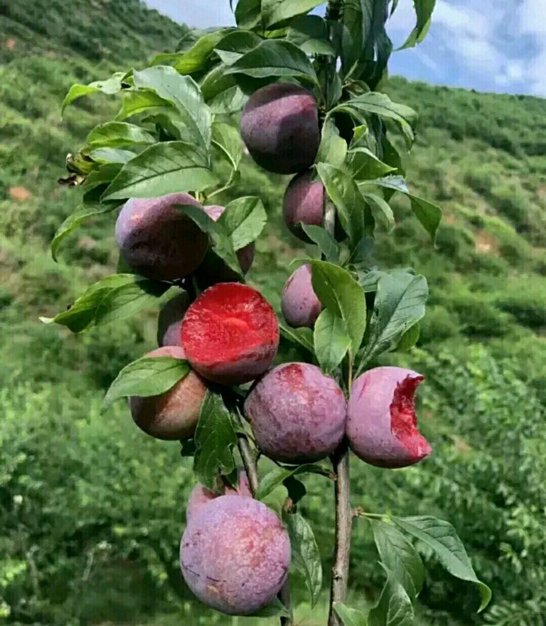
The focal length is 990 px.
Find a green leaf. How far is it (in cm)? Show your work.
Location: (110, 301)
Edges: (44, 322), (167, 283)
Size in the image = √((167 − 44)² + (322 − 283)²) = 129 px
Physical size ≈ 6.8 cm
Distance = focal length × physical size / size in the image = 990 × 6.8 / 129 = 52.2 cm
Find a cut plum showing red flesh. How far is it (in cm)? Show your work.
Location: (230, 333)
Edges: (229, 384), (231, 282)
Size in the image = √((231 − 229)² + (384 − 282)²) = 102 px
Physical size ≈ 5.0 cm
Distance = focal length × physical size / size in the image = 990 × 5.0 / 102 = 48.5 cm
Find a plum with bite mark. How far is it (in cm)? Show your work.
Location: (385, 418)
Edges: (380, 367), (391, 467)
Size in the image = √((391 − 380)² + (467 − 367)²) = 101 px
Physical size ≈ 5.0 cm
Distance = focal length × physical size / size in the image = 990 × 5.0 / 101 = 49.0 cm
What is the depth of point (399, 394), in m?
0.50
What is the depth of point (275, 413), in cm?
48.3
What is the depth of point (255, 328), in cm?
49.5
